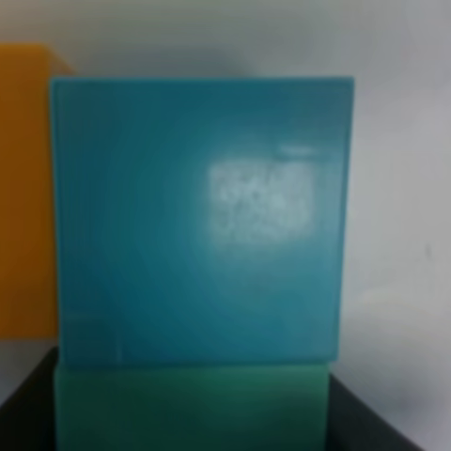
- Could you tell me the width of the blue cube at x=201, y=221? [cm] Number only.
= 4
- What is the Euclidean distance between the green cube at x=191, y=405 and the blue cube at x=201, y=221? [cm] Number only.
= 3
